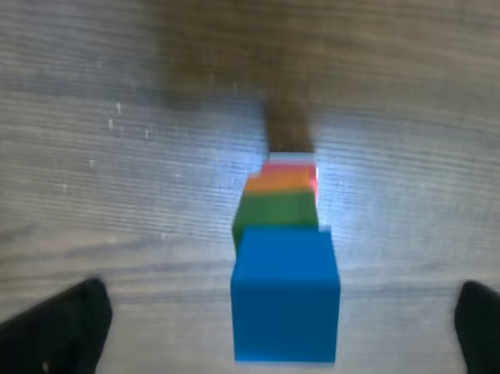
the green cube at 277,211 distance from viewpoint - 0.13 meters
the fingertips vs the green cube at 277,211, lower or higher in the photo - lower
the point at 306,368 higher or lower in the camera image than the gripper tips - lower
